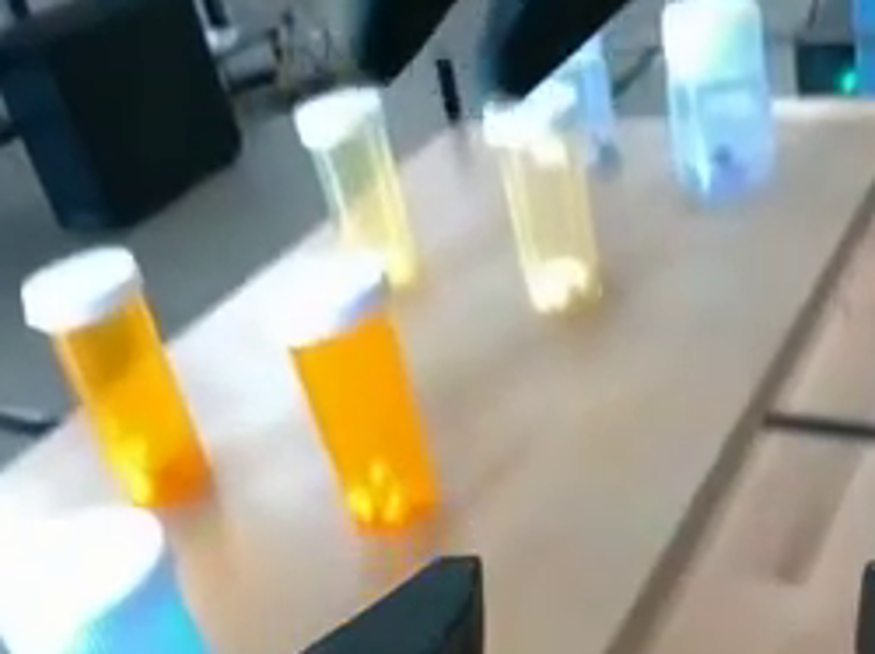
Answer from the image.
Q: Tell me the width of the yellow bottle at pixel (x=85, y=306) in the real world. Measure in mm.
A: 22 mm
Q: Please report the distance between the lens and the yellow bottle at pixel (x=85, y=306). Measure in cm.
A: 26.6 cm
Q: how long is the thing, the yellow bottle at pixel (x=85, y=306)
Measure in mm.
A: 67 mm
